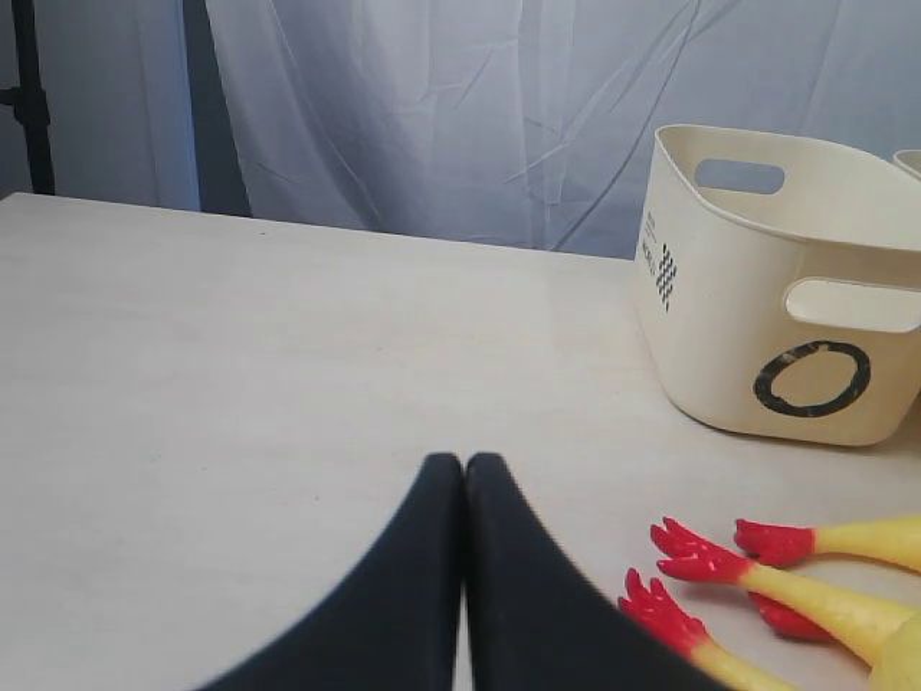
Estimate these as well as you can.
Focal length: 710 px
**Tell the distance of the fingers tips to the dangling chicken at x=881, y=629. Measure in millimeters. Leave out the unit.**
260

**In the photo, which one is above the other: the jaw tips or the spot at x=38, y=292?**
the spot at x=38, y=292

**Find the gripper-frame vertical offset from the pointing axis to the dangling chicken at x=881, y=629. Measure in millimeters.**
down by 151

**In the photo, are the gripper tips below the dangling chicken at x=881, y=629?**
no

